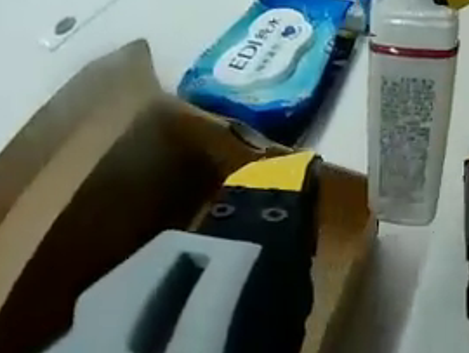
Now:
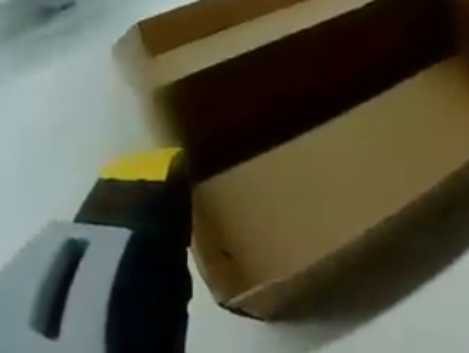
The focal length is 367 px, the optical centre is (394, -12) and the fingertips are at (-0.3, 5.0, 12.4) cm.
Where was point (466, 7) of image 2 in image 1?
[204, 138]
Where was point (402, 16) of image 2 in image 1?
[137, 173]
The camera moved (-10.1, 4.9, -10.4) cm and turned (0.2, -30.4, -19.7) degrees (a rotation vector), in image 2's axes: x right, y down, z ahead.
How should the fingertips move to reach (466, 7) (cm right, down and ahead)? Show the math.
Match in image 1: (204, 138)
Lens distortion: too large to triangulate
Estimated depth ≈ 34.4 cm
Right of the camera ≈ 6.9 cm
Down from the camera ≈ 1.8 cm
Offset = (right, down, depth) − fingertips = (6.9, 1.8, 34.4) − (-0.3, 5.0, 12.4) = (7.2, -3.2, 22.0) cm
Would closing now pinch that exact spot? no
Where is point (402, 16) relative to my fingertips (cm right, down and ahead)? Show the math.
Match in image 1: (137, 173)
Lens distortion: too large to triangulate
Estimated depth ≈ 33.5 cm
Right of the camera = (x − centre x) × depth ÷ focal length = (402 − 394) × 33.5 ÷ 367 = 0.7 cm
Down from the camera = (y − centre y) × depth ÷ focal length = (16 − (-12)) × 33.5 ÷ 367 = 2.6 cm
Offset = (right, down, depth) − fingertips = (0.7, 2.6, 33.5) − (-0.3, 5.0, 12.4) = (1.0, -2.4, 21.1) cm
Would closing now pinch that exact spot? no
